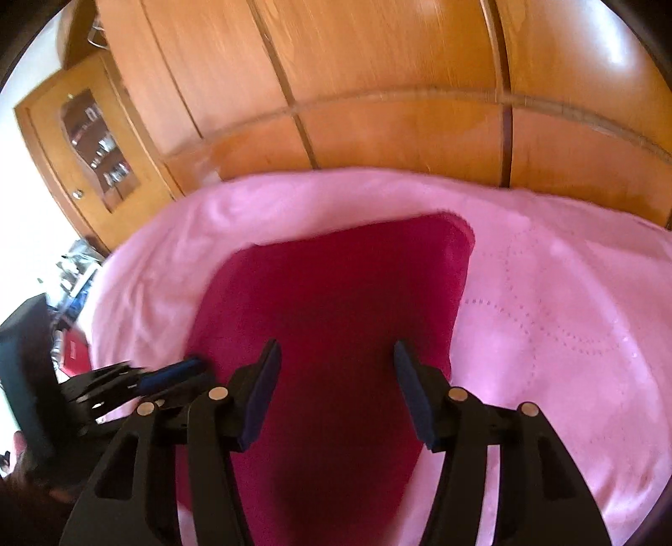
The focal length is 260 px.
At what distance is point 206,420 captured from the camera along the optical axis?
2.44 inches

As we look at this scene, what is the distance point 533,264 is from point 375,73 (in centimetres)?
37.8

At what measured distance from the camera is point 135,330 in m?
0.328

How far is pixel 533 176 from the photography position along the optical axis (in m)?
0.313

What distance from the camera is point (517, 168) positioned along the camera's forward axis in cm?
32.3

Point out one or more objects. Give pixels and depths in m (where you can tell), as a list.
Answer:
- glass-door cabinet [92,139]
- pink cover [566,315]
- garment [336,286]: 0.186 m

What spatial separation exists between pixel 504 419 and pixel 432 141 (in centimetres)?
44.3

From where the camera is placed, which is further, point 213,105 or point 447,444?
point 213,105

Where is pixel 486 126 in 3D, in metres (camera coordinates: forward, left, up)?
(0.305, -0.238, 0.247)

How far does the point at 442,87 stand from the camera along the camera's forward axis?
0.968 feet

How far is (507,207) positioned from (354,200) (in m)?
0.212

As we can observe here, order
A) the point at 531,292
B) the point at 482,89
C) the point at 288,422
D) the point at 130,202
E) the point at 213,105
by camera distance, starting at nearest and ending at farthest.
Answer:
the point at 288,422
the point at 531,292
the point at 482,89
the point at 213,105
the point at 130,202

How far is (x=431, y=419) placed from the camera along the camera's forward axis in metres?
0.070

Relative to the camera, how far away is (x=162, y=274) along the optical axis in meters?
0.409

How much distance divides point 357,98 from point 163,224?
54.9 centimetres

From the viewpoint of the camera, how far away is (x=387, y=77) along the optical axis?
0.325m

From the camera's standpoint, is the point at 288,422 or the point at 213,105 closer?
the point at 288,422

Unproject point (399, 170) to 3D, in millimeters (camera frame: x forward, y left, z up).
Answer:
(459, -121, 215)
